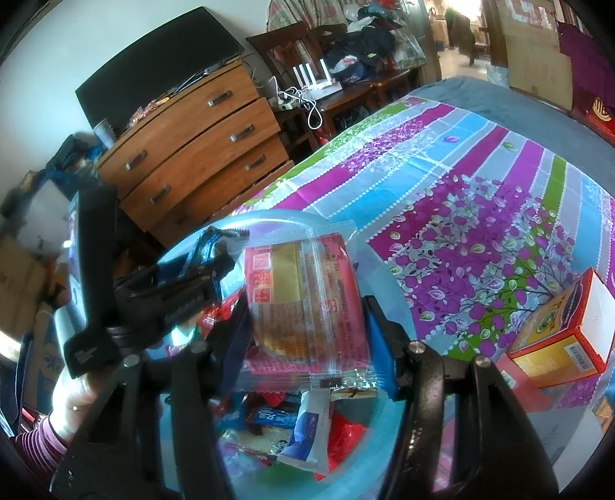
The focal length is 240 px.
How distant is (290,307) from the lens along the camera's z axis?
110 mm

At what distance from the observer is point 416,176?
1.341ft

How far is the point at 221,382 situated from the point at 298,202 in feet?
1.40

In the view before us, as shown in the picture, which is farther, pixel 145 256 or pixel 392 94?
pixel 392 94

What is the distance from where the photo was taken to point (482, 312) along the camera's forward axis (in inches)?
9.14

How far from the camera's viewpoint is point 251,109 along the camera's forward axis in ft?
2.95

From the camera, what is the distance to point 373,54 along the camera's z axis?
1103 mm

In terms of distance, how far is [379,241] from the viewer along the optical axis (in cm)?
35.2

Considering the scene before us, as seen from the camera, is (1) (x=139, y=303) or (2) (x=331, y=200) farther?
(2) (x=331, y=200)

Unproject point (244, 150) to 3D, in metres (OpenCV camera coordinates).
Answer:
(-0.264, -0.423, 0.983)

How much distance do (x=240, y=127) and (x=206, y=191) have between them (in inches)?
13.28

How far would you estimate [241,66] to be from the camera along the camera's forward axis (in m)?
0.80

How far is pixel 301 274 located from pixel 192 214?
3.543 ft

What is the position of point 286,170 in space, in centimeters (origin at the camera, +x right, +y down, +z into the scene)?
(-9.0, -38.8, 119.7)

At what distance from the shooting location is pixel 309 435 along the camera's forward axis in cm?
13.9

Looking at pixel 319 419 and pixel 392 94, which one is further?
pixel 392 94

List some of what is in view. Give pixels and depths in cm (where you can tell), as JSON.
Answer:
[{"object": "blue snack packet", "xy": [203, 246], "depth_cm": 22.9}, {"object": "pink pastry packet", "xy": [307, 300], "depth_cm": 11.1}, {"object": "bowl", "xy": [369, 454]}]

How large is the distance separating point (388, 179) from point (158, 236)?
102.5 centimetres
